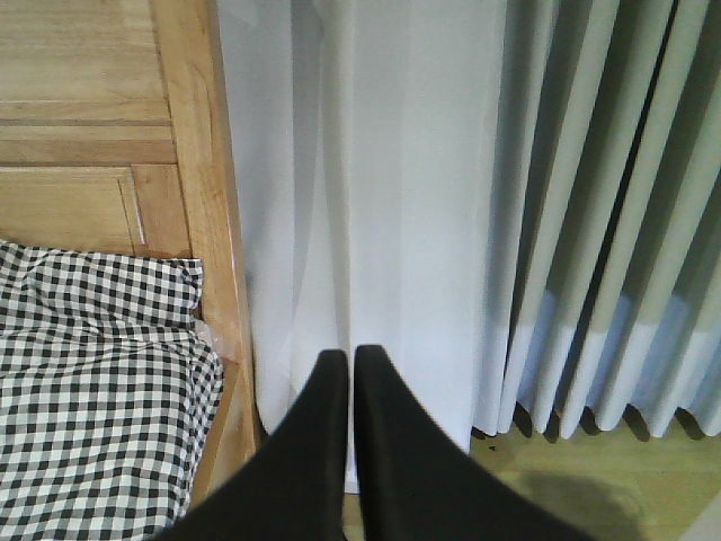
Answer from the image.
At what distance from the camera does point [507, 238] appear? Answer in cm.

102.2 centimeters.

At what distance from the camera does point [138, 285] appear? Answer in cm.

80.0 centimeters.

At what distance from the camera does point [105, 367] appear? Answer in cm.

68.1 centimeters.

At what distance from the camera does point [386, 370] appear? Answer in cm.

10.6 centimeters.

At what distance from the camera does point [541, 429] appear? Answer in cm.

125.9 centimeters.

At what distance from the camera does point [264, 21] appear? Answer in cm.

80.5 centimeters.

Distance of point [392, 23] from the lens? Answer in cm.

77.7 centimeters.

